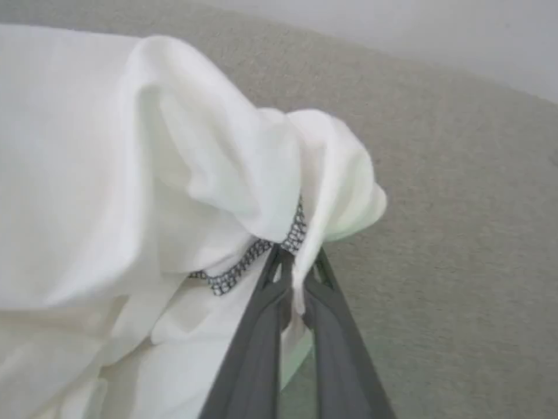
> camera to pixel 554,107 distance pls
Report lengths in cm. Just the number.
24.9
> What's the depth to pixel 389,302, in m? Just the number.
0.151
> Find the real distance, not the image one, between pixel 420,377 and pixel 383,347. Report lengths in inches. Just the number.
0.9
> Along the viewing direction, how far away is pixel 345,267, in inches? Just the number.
6.1
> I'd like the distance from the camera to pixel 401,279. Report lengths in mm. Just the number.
157
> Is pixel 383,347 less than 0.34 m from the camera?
yes
